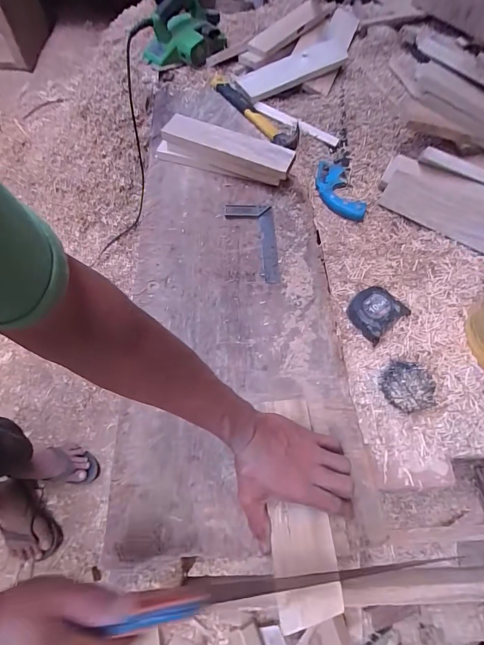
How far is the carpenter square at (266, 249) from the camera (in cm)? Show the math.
Endpoints: (258, 205), (267, 283)
True span ≈ 15.3 cm
Span in pixels = √((267 − 258)² + (283 − 205)²) = 79 px
Focal length ≈ 330 px
Depth = focal length × true span / span in pixels = 330 × 15.3 / 79 = 63.9 cm
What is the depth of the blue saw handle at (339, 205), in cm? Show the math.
Endpoints: (322, 160), (353, 221)
True span ≈ 14.9 cm
Span in pixels = √((353 − 322)² + (221 − 160)²) = 68 px
Depth = focal length × true span / span in pixels = 330 × 14.9 / 68 = 72.3 cm
